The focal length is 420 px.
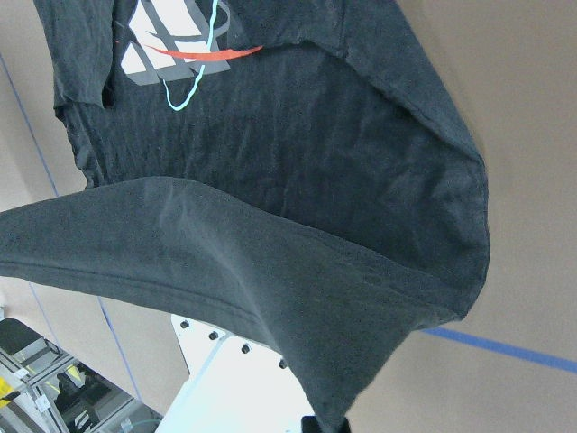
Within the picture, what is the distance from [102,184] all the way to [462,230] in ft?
1.620

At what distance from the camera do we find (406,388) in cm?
39.9

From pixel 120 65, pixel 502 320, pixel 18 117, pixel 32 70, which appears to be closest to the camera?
pixel 502 320

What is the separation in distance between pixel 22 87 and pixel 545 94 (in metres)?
0.695

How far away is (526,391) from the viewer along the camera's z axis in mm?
321

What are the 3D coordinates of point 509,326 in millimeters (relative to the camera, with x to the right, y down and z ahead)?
(163, 82, 307)

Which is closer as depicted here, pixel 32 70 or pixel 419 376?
pixel 419 376

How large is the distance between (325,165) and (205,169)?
151 millimetres

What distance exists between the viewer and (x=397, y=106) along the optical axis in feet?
0.953

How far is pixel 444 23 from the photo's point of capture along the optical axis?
253 millimetres

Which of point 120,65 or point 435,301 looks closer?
point 435,301

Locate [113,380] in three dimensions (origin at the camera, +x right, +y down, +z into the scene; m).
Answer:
(-0.405, 0.379, 0.956)

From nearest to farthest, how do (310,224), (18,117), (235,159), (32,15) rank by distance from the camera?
(310,224), (235,159), (32,15), (18,117)

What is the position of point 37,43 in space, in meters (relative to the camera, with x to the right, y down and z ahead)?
(-0.337, -0.229, 0.554)

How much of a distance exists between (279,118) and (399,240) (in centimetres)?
13.9

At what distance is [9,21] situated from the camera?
1.889 feet

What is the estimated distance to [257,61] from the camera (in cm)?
34.0

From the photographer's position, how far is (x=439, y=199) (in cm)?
30.0

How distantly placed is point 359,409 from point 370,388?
44mm

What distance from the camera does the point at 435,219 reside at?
0.308 metres

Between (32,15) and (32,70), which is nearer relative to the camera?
(32,15)

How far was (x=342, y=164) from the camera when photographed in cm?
33.6

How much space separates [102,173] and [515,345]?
52.9cm
